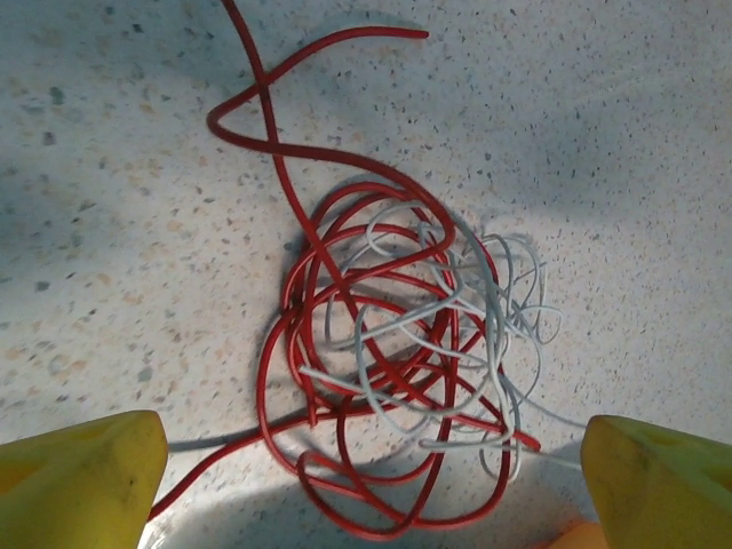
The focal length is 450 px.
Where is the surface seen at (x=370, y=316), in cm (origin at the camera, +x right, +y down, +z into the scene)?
(0.2, 1.8, 18.5)

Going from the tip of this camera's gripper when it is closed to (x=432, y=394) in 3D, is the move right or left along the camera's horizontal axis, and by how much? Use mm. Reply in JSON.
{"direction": "right", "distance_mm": 31}

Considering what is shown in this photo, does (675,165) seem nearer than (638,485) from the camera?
No

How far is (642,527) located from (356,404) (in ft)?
0.399

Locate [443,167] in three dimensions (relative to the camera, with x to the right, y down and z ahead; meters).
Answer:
(0.034, -0.047, 0.197)

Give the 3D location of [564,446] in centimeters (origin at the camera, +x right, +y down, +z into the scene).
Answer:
(12.7, 11.1, 28.3)

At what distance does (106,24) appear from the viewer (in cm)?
12.3

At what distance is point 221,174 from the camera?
14.5 cm

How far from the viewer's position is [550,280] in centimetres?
25.3

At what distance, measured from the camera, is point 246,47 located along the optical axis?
14.3 centimetres

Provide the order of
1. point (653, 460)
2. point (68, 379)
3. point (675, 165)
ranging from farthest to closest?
point (675, 165) → point (68, 379) → point (653, 460)

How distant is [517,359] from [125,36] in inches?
8.86

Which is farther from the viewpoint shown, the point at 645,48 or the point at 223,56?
the point at 645,48

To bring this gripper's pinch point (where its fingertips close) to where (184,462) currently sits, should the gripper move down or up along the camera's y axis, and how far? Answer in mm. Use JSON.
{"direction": "down", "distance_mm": 30}

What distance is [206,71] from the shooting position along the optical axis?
5.46 inches

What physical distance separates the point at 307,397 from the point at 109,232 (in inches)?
3.47

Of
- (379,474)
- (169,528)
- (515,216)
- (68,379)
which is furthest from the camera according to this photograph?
(515,216)

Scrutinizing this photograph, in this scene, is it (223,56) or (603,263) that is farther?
(603,263)

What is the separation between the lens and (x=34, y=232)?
0.120 metres

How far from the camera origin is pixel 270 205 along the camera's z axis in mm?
156

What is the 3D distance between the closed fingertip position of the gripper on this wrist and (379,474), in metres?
0.120

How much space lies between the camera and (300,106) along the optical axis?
0.157 meters

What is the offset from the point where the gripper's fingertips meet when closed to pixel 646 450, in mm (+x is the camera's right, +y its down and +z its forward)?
(46, -5, -19)

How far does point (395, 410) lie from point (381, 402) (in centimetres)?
1.1

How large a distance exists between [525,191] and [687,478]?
18.5 cm

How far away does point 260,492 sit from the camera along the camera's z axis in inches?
6.59

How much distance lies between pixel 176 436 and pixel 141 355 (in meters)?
0.031
